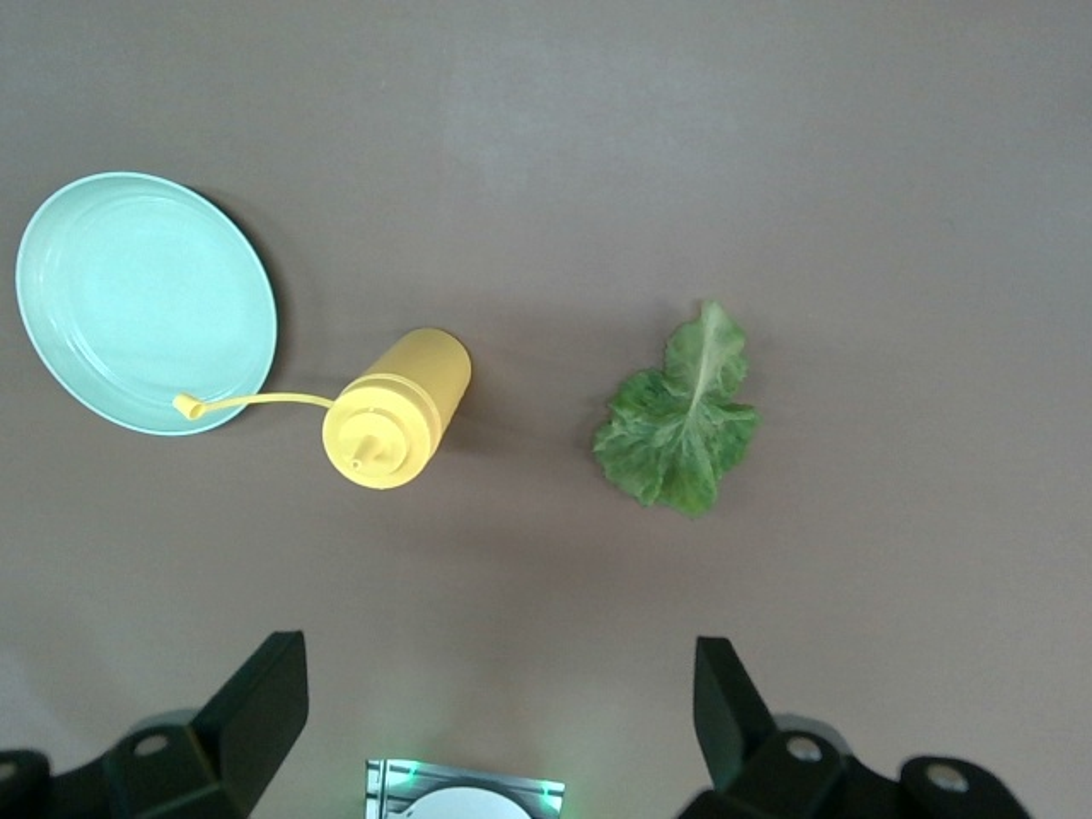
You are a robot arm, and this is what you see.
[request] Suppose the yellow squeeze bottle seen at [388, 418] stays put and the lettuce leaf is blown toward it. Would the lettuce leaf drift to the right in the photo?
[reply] no
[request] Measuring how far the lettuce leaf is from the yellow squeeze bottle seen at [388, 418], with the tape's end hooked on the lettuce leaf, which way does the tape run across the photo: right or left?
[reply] left
